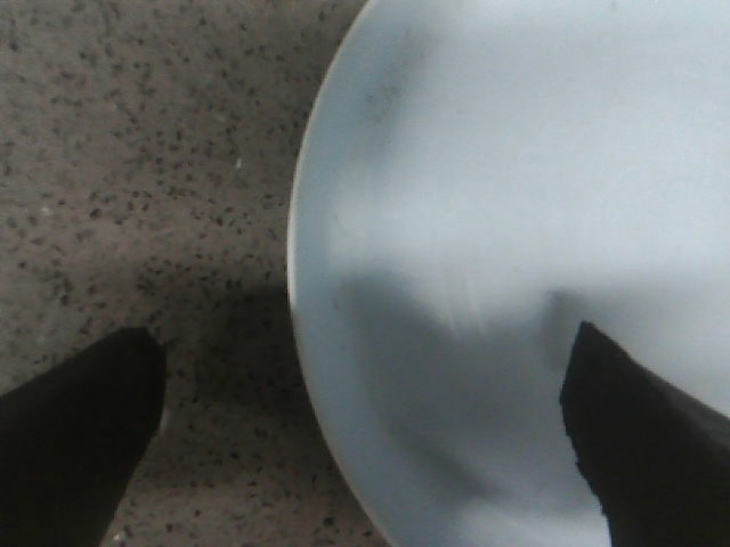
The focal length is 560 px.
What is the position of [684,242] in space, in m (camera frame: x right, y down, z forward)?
(0.076, -0.001, 0.134)

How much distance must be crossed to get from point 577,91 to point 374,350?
7.9 centimetres

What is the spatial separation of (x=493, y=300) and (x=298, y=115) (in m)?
0.064

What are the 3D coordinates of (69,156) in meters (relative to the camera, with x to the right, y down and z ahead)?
(-0.070, -0.022, 0.134)

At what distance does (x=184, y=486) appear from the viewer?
13.2cm

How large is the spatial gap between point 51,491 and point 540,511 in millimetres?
104

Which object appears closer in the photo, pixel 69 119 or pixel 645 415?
pixel 645 415

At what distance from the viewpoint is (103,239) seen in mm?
133

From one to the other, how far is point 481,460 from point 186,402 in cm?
7.1

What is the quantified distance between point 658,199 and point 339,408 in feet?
0.295

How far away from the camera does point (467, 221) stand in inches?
5.27

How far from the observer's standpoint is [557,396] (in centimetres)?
13.3

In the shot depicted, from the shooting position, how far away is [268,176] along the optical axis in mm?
134

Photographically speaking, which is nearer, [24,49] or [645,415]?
[645,415]

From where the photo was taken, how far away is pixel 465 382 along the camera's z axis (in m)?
0.133

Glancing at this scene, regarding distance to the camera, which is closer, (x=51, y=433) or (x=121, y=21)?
(x=51, y=433)

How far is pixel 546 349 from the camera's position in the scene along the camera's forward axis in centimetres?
13.3

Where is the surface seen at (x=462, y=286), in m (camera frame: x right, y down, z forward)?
(0.023, 0.009, 0.133)

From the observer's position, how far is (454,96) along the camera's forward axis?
135 millimetres

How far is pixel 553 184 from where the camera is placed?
134 mm

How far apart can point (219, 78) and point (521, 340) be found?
0.096m
